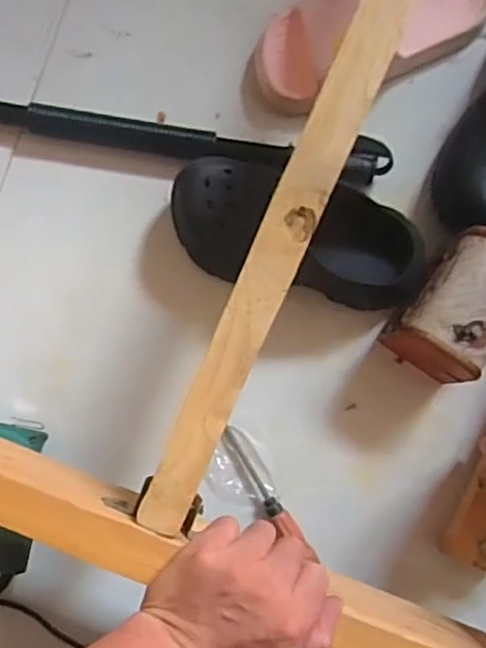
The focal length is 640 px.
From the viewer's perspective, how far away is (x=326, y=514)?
2.235 ft

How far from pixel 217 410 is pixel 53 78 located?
18.39 inches

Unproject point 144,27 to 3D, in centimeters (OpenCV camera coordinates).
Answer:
(-11.2, -30.7, 74.3)

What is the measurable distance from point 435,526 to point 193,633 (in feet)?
1.33

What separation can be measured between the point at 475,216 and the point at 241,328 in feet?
1.09

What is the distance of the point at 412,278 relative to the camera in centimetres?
68.3

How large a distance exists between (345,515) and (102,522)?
0.34 meters

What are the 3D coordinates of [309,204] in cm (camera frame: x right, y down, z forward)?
(4.2, -7.6, 46.7)

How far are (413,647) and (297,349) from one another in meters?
0.34

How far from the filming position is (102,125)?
719 millimetres

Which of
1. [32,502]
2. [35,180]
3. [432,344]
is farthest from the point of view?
[35,180]

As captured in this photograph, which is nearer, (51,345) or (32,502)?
(32,502)

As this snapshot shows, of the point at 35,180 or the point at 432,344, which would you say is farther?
the point at 35,180

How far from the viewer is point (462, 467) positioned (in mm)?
708

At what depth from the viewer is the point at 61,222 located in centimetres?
70.7

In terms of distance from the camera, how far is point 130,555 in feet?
1.40

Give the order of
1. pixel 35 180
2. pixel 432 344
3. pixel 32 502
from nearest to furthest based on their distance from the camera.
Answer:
pixel 32 502 → pixel 432 344 → pixel 35 180

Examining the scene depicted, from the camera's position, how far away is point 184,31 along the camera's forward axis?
74.3 cm

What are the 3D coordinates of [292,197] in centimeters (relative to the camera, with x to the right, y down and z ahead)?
(3.0, -8.1, 46.9)

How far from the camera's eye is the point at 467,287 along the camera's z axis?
2.097 ft

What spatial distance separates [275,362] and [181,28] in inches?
14.47

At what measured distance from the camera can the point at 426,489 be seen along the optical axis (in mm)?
711

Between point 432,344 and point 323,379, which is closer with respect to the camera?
point 432,344
